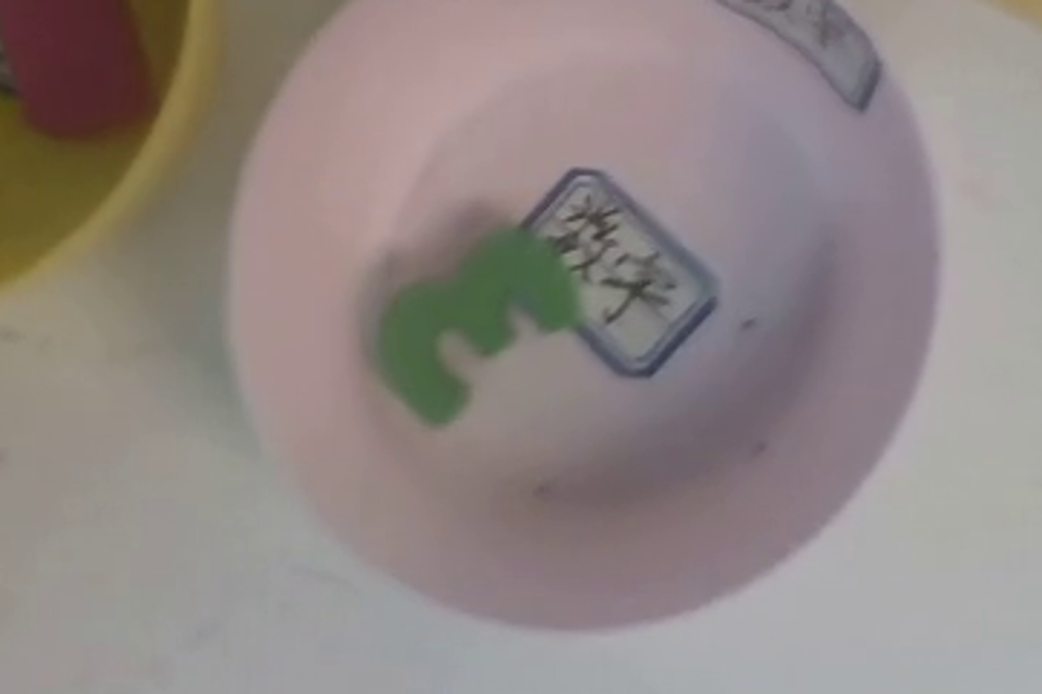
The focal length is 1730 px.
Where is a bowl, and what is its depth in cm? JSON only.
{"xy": [605, 82], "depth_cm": 32.6}
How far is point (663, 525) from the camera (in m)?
0.316
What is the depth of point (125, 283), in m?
0.344
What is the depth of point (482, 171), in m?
0.330
